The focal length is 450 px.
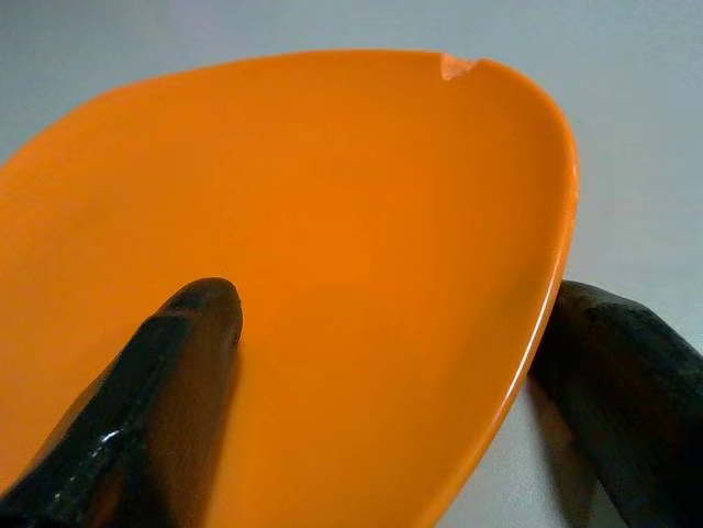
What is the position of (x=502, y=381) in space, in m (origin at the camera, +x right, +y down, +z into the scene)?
(0.024, 0.020, 0.070)

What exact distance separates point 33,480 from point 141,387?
0.015 m

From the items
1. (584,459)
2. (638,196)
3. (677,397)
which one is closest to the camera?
(677,397)

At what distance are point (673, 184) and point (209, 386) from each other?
0.115 meters

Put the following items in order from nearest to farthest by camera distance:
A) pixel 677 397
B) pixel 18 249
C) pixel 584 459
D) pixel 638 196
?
pixel 677 397, pixel 584 459, pixel 638 196, pixel 18 249

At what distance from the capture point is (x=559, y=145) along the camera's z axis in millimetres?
93

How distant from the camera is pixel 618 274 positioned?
0.095 m

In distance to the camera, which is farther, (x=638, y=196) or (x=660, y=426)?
(x=638, y=196)

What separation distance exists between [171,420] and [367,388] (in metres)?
0.038

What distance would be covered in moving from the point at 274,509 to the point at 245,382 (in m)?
0.028

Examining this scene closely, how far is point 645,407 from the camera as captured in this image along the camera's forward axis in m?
0.062

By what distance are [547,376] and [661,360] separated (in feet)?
0.079

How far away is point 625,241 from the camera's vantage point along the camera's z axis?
99 millimetres

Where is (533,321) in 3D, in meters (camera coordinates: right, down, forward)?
(0.031, 0.011, 0.074)

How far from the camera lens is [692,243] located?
96mm

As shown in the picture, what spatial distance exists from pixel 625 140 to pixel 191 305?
116 millimetres

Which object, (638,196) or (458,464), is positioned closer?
(458,464)

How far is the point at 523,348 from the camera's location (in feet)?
0.235

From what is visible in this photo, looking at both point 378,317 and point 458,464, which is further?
point 378,317

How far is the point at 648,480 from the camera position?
0.209 feet

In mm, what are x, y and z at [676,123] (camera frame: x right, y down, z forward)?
(87, -36, 116)

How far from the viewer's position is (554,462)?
80 millimetres

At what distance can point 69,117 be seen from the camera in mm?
208
